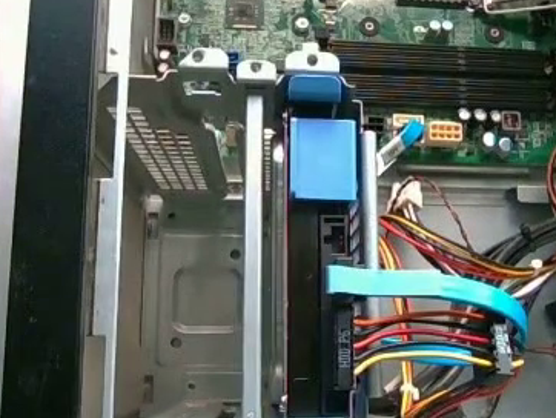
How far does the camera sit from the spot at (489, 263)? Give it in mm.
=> 279mm
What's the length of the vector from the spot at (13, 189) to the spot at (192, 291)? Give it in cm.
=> 11.6cm
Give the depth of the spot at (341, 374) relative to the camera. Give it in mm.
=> 177mm
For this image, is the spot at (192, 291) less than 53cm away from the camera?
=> Yes
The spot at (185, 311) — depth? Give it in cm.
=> 33.7cm
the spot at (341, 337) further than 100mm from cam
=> Yes
